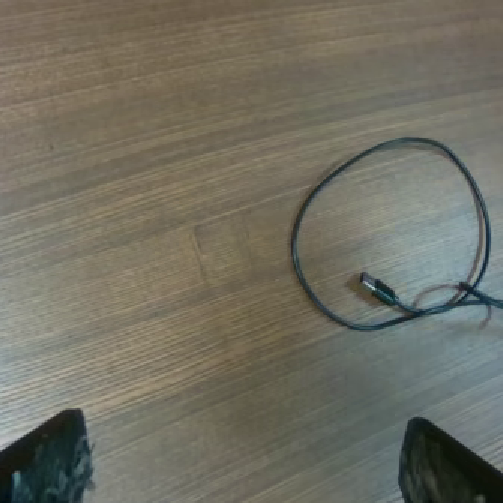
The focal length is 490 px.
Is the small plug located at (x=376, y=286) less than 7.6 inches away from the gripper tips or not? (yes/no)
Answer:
No.
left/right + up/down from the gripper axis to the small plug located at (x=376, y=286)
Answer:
Right: 3.7 inches; down: 4.0 inches.
